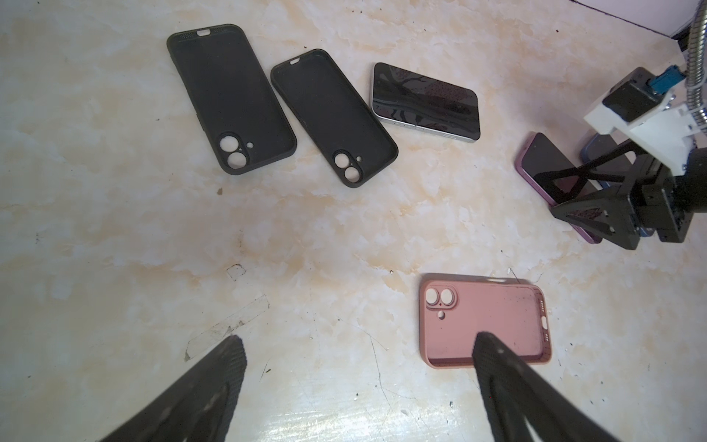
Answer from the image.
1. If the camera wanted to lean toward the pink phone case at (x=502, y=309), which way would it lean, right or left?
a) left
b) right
b)
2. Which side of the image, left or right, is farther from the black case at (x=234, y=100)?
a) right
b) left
a)
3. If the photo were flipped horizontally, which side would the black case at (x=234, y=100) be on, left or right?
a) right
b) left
a)
